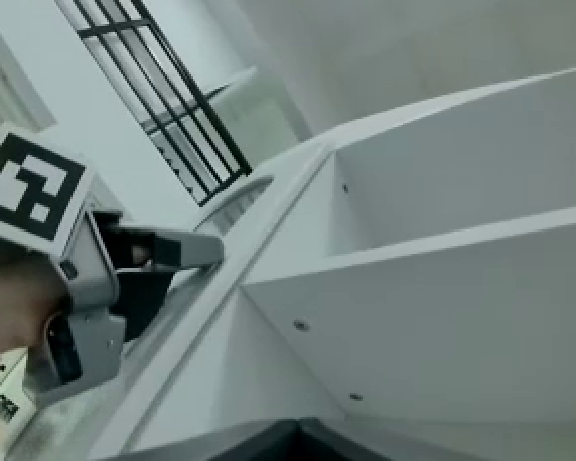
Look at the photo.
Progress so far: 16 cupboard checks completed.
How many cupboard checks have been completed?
16 cupboard checks have been completed.
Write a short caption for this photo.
Gripper beside a white shelf unit
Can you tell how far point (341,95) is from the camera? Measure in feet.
15.3
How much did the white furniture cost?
The photo can't show what the white furniture cost.
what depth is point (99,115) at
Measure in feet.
5.3
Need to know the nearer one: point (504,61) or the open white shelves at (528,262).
open white shelves at (528,262)
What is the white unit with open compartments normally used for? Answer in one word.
Storage
